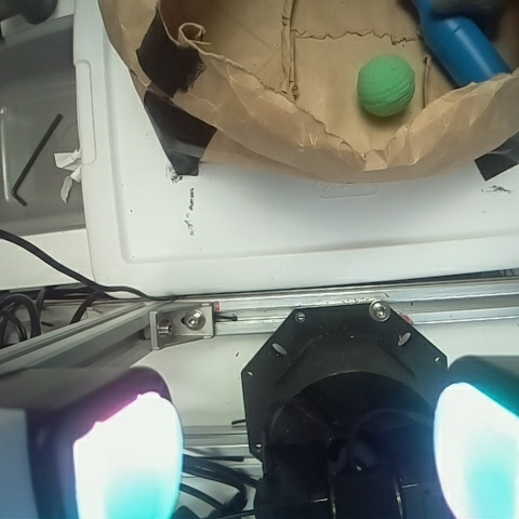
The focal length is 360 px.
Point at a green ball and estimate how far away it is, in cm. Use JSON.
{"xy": [385, 85], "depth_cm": 24.4}
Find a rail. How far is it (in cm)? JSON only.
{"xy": [257, 315], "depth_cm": 29.0}
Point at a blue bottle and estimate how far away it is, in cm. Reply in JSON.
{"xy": [458, 44], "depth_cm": 23.8}
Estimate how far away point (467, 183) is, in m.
0.272
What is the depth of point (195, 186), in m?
0.291
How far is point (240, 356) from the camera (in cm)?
29.4
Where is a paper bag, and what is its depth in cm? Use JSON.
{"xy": [290, 130], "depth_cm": 15.9}
